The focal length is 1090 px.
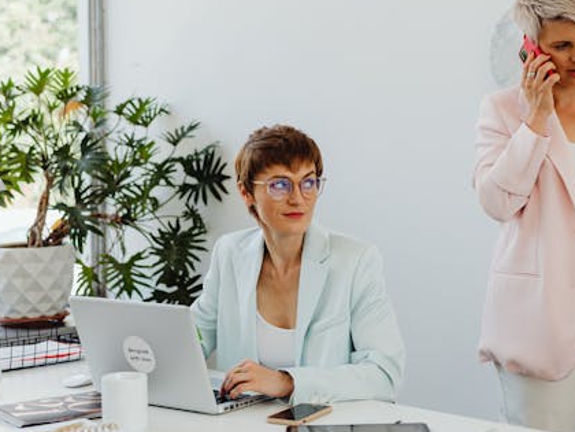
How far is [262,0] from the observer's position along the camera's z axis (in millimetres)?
4175

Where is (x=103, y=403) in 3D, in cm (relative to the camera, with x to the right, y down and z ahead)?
(-35, 36, 212)

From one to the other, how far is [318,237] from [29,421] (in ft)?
2.51

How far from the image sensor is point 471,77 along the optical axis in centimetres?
344

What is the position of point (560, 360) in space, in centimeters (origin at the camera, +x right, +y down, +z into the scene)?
(60, 32, 239)

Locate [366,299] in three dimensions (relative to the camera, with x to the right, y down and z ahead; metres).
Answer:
(0.18, 0.19, 2.49)

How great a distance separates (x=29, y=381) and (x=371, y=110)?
65.2 inches

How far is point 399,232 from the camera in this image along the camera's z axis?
3.69 meters

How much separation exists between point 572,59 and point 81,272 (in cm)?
251

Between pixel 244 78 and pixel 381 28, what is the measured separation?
0.75 metres

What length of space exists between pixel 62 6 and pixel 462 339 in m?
2.44

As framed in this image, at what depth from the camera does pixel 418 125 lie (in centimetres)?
361

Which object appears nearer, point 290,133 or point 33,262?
point 290,133

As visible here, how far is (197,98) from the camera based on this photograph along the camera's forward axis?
4501mm

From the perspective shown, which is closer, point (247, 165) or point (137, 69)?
point (247, 165)

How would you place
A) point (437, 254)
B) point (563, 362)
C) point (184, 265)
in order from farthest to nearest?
1. point (184, 265)
2. point (437, 254)
3. point (563, 362)

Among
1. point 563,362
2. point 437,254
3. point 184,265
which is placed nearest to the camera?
point 563,362

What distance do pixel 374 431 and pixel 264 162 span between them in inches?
30.1

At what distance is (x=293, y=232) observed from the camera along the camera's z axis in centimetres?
248

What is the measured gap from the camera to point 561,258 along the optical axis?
240 centimetres

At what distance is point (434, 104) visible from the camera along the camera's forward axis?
356 centimetres

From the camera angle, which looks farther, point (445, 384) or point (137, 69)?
point (137, 69)

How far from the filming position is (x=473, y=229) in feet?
11.3
